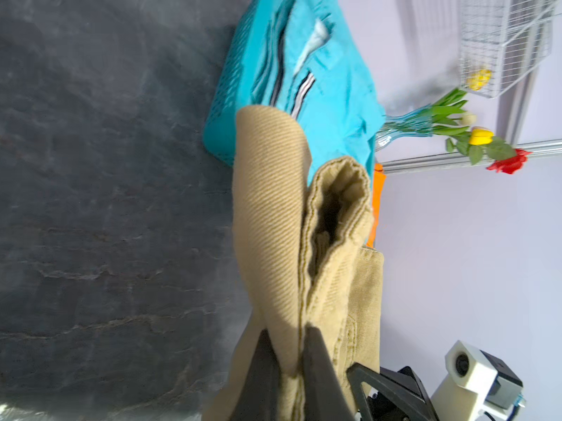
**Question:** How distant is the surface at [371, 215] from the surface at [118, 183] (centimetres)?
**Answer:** about 21.4 cm

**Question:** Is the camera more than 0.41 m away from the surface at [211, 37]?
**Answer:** no

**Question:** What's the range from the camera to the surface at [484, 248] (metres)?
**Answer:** about 0.711 m

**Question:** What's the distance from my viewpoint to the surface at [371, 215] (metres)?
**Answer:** about 0.099 m

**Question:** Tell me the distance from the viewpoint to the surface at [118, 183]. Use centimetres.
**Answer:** about 20.9 cm

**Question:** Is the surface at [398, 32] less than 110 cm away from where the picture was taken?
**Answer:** yes

